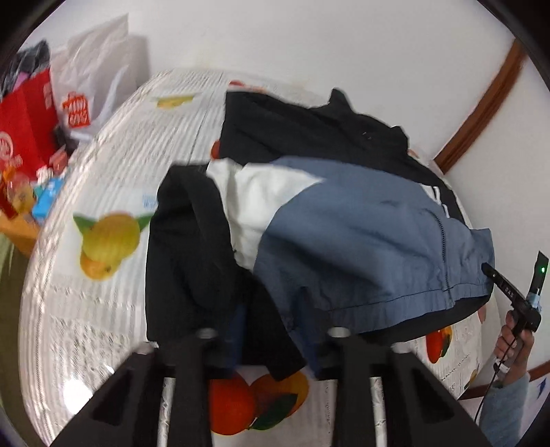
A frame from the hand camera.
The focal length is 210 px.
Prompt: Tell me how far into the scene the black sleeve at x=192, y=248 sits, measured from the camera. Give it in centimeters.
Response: 14.2 cm

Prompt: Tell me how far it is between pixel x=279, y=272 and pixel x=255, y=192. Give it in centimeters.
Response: 6.8 cm

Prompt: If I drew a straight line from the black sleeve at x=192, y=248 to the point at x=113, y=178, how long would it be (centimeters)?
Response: 12.0 cm

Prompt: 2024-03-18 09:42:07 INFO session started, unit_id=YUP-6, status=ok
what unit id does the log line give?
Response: it's YUP-6

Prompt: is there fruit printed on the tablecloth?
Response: yes, the cloth has fruit printed on it.

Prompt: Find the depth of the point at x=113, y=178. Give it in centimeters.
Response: 15.9 cm

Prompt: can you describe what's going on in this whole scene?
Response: some dark clothing, black and greyish blue, is lying partly folded on a table with a pale fruit-print cloth. a blurry dark gripper shows at the bottom edge, and a hand holding a black device is at the right. there are a white bag and some red items in the back left corner.

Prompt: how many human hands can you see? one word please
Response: one

